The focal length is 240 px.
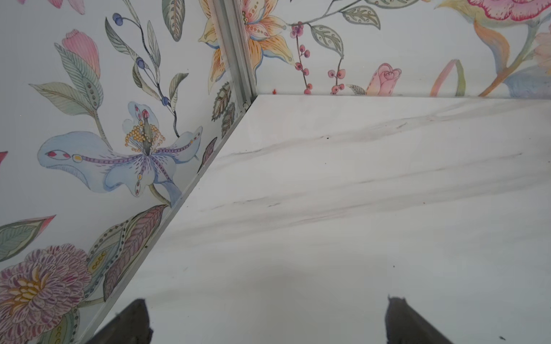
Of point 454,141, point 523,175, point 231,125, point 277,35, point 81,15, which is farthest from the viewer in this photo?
point 231,125

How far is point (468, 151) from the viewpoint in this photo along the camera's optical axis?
1.031 feet

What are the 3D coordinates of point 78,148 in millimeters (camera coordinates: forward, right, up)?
(251, -209, 23)

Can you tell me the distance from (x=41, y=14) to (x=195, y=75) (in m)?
0.211

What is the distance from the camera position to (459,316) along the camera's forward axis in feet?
0.630

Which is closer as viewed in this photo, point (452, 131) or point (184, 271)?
point (184, 271)

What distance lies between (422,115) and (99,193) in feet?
1.487

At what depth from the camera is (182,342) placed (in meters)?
0.207

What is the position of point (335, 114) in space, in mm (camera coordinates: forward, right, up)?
(418, 101, 92)

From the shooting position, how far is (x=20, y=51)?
20.0cm

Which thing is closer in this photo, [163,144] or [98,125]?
[98,125]

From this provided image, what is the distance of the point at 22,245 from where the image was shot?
214 millimetres

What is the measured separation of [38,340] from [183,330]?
155 millimetres

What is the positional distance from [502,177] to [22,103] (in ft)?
1.589

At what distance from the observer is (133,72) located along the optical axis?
30.1 centimetres

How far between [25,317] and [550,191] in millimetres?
534

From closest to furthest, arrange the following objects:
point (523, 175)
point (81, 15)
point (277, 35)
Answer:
point (81, 15) → point (523, 175) → point (277, 35)

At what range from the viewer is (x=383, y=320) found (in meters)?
0.198

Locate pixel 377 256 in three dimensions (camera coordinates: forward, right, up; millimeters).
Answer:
(234, 98, -76)

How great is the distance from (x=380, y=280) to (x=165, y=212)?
311mm

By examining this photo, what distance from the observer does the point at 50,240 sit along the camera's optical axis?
234mm

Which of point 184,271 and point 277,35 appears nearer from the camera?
point 184,271

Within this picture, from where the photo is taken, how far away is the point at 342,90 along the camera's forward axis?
0.489 metres
